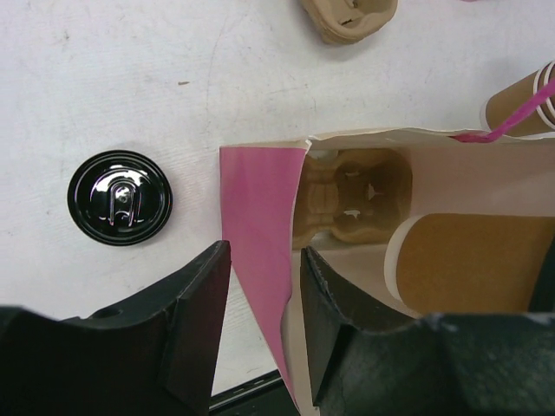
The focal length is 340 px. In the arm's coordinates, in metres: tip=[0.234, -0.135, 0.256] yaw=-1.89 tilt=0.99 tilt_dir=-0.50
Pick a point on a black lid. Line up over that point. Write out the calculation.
Black lid: pixel (118, 192)
Going straight down, the gripper lands at: (215, 243)
Error right in the picture ≈ -0.097 m
Error up in the picture ≈ 0.047 m
Picture right, in the arm's axes = (cos(yaw), sin(yaw)) = (cos(-1.89), sin(-1.89)) = (-0.314, -0.949)
Picture up, in the arm's axes = (-sin(yaw), cos(yaw)) = (0.949, -0.314)
Move = error right × picture right + error up × picture up = -0.097 × (-0.314, -0.949) + 0.047 × (0.949, -0.314) = (0.075, 0.077) m
Goal = tip + move = (0.234, -0.135) + (0.075, 0.077) = (0.309, -0.058) m
Distance to move = √(0.075² + 0.077²) = 0.107 m
Lined up already (within 0.02 m)? 0.107 ≥ 0.02, so no
